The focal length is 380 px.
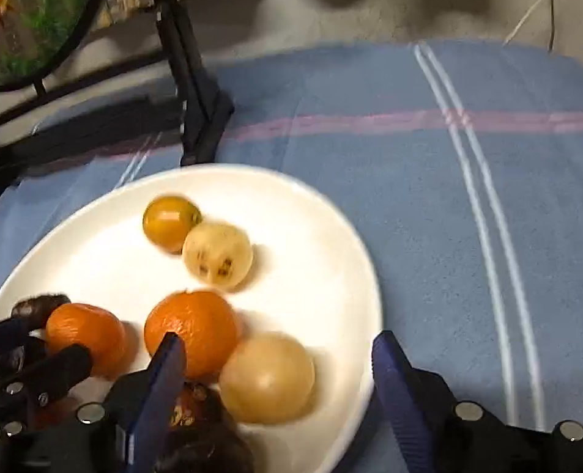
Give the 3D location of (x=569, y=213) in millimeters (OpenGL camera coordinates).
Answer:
(172, 15, -186)

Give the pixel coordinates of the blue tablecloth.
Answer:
(561, 223)

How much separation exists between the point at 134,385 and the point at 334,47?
0.46 metres

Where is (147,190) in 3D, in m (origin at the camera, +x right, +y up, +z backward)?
(-0.107, 0.035, -0.266)

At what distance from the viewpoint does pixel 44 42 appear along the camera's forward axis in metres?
0.28

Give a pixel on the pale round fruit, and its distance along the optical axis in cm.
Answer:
[265, 377], 14.0 cm

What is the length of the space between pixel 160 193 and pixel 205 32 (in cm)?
81.2

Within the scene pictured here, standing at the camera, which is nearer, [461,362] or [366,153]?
[461,362]

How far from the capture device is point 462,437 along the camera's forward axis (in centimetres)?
6.6

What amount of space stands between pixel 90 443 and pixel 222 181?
8.14 inches

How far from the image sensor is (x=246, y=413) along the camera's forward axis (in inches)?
5.50

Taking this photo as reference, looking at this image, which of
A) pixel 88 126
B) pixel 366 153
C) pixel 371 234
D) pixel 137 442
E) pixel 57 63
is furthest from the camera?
pixel 88 126

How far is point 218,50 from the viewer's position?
0.92m

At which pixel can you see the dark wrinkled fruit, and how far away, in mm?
(199, 462), 109 mm

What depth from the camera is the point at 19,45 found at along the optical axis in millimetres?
274

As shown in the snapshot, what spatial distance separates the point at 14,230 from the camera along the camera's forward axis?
32.5cm

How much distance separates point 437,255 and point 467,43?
13.09 inches

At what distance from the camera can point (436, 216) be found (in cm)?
21.3

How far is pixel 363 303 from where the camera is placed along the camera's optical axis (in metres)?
0.16

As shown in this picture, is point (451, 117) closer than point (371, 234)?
No
